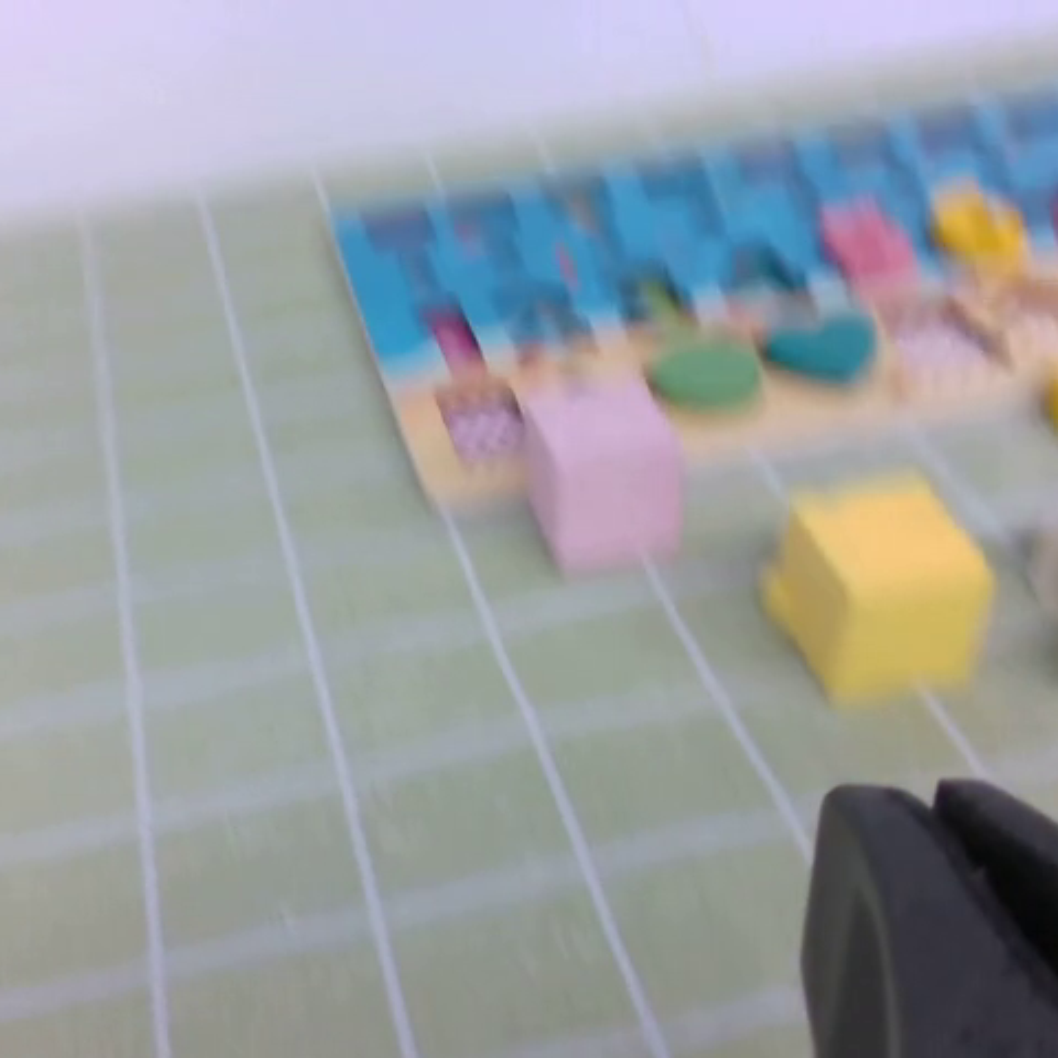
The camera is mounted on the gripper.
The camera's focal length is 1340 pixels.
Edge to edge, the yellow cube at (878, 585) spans 2.2 inches.
